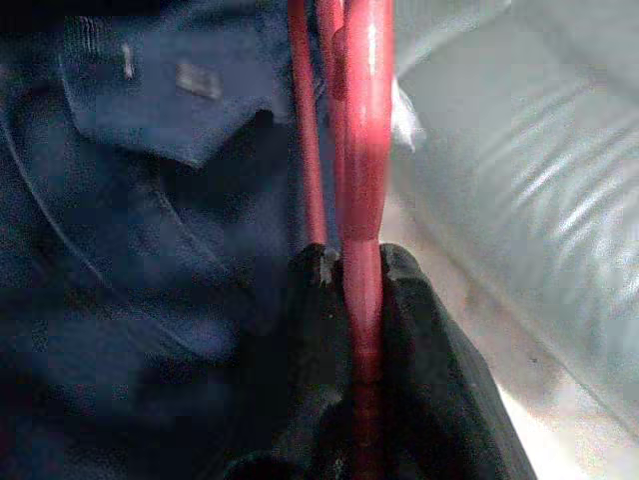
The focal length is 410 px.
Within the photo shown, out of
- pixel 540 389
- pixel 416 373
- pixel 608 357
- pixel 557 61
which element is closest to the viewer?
pixel 416 373

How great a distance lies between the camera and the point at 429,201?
0.45 meters

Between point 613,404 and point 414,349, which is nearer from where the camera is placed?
point 414,349

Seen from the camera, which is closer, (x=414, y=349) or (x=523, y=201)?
(x=414, y=349)

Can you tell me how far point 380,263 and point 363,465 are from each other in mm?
36

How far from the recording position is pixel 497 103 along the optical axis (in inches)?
16.32

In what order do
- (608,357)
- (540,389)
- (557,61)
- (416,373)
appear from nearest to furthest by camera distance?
(416,373) → (608,357) → (557,61) → (540,389)

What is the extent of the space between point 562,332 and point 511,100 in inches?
9.30

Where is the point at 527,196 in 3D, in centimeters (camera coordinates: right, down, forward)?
(19.2, -3.6, 36.5)

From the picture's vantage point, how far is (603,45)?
42.6 cm

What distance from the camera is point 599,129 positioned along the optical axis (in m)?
0.37

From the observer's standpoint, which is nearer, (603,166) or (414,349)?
(414,349)

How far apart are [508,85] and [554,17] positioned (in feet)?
0.41

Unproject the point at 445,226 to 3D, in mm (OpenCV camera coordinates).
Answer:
(140, -10, 440)

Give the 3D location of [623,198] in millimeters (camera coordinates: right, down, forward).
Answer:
(257, -31, 335)

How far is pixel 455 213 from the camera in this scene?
1.370 ft

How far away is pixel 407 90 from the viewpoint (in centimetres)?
46.6

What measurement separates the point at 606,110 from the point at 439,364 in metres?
0.44

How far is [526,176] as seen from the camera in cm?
37.1

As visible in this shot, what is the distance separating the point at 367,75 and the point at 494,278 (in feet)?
1.32

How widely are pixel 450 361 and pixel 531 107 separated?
1.377 feet

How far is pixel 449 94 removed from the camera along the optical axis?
0.44 metres

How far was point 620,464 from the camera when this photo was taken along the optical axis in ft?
1.88
